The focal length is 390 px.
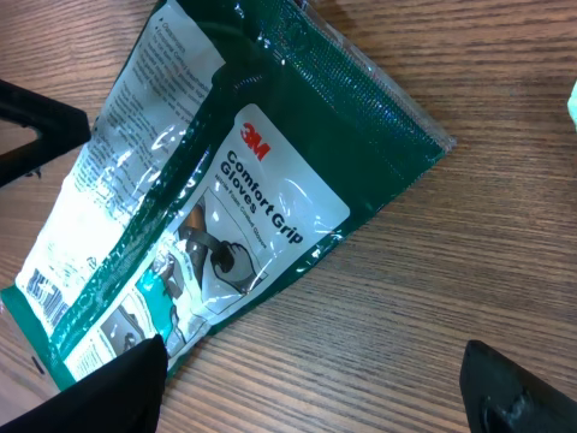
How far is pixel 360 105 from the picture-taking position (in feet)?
0.453

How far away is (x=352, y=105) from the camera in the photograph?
0.139 meters

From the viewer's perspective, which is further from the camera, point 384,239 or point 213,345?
point 213,345

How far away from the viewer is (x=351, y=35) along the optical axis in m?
0.145

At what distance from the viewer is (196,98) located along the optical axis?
171mm

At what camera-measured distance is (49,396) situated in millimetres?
338

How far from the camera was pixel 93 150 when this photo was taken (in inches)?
8.47

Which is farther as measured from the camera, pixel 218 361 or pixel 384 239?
pixel 218 361

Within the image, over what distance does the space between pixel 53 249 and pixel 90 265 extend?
4.1 centimetres

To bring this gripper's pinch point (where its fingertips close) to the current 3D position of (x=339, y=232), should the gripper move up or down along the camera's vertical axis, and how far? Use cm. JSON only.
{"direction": "up", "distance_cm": 2.8}

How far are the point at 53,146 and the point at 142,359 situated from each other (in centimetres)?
14.1

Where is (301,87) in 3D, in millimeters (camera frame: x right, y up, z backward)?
(5, 49, -147)

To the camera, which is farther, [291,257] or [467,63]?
[291,257]

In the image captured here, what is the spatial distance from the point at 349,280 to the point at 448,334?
4.4cm

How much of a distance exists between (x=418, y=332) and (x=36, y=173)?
0.270 metres

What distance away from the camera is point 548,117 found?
116 mm

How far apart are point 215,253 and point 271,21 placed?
4.00 inches

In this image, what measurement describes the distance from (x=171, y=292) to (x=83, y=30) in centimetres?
15.6

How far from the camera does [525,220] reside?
125 millimetres

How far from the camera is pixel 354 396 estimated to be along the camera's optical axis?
0.174 m

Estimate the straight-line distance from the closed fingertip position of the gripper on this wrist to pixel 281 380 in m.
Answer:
0.112

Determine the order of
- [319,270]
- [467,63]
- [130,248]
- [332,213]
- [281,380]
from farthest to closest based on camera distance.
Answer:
[130,248]
[281,380]
[319,270]
[332,213]
[467,63]

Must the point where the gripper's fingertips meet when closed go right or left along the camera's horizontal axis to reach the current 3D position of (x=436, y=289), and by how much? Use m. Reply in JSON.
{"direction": "right", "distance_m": 0.051}

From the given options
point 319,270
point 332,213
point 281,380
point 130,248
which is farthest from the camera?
point 130,248

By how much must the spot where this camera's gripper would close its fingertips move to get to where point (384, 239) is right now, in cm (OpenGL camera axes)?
(3.2, 2.5, -5.8)

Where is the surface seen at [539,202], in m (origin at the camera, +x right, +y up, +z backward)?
(0.082, 0.005, -0.122)

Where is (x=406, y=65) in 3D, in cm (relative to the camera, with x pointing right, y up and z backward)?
(4.2, 5.4, -13.6)
